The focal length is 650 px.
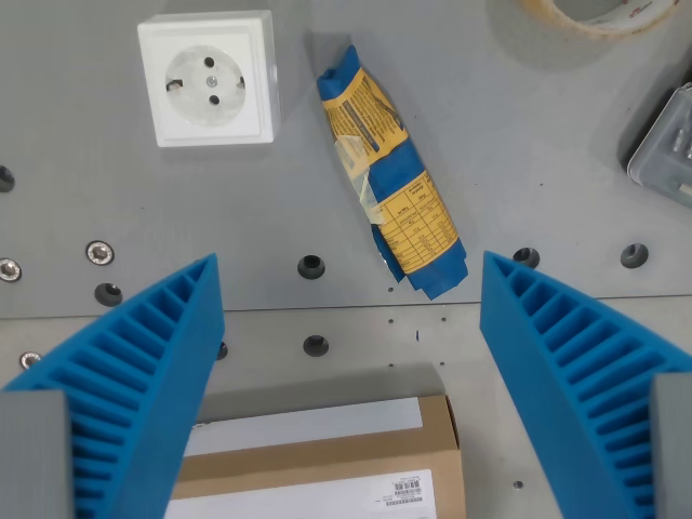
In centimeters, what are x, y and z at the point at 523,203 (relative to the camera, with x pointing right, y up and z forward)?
(11.0, 4.0, 41.3)

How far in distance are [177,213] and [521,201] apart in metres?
0.217

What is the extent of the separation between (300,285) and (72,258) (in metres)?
0.147

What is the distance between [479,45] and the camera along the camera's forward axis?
371 millimetres

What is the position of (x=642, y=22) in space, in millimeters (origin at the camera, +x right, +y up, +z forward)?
(146, 122, 327)

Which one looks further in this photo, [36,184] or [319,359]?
[319,359]

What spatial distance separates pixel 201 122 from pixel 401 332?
198mm

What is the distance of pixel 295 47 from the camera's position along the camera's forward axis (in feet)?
1.210

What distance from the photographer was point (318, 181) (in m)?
0.404

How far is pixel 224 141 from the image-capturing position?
347 millimetres

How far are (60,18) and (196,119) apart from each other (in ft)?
0.325

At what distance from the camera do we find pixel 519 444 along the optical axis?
0.496 metres

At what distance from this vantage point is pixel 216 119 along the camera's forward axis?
346 millimetres

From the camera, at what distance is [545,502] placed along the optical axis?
52.2 cm

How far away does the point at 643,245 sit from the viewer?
0.427 metres

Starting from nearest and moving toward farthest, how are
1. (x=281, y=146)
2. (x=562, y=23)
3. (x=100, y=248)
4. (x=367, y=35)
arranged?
(x=562, y=23) → (x=367, y=35) → (x=281, y=146) → (x=100, y=248)

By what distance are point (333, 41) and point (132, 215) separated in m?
0.165

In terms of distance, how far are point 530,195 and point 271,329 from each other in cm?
19.3

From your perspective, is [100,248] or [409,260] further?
[100,248]

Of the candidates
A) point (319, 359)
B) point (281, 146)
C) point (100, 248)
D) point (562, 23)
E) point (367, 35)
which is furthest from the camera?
point (319, 359)

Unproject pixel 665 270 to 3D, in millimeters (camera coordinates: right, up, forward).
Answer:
(208, -3, 435)

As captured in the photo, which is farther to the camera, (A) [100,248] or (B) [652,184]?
(A) [100,248]

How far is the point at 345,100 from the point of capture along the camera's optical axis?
0.352m
